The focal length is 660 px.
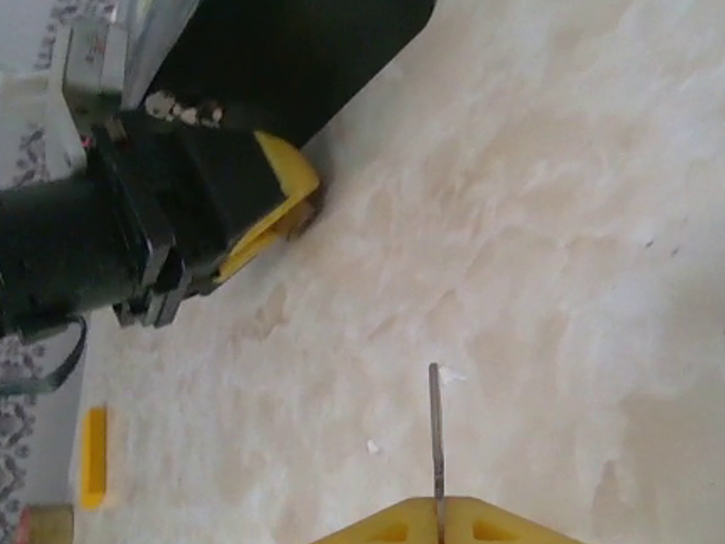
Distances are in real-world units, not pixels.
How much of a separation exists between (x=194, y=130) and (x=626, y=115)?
0.613 ft

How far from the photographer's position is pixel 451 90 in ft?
0.86

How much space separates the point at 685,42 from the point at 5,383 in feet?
2.77

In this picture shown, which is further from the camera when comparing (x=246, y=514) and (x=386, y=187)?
(x=246, y=514)

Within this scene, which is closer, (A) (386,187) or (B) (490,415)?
(B) (490,415)

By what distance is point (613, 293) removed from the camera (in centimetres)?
17.5

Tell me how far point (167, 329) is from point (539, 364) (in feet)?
1.31

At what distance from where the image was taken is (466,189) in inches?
9.47

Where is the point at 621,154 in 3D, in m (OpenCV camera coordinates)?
(0.073, -0.033, 0.182)

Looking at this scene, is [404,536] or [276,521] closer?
[404,536]

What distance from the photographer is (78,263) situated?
0.27m

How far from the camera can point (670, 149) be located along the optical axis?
0.551ft

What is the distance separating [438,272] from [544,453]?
84mm

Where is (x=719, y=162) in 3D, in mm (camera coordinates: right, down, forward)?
(88, -27, 155)

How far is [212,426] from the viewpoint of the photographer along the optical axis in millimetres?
413

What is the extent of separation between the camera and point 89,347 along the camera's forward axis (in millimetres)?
798

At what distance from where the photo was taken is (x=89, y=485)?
0.61 metres

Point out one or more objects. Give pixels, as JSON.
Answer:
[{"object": "thin dark metal key", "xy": [436, 445]}]
